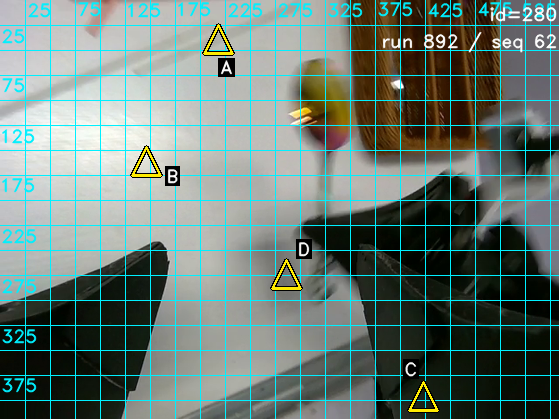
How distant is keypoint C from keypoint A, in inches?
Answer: 15.1 in
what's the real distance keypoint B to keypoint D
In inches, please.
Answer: 8.2 in
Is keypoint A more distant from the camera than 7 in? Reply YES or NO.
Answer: YES
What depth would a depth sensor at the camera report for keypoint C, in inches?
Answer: 3.3 in
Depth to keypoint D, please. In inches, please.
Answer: 16.5 in
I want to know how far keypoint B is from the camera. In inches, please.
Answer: 13.1 in
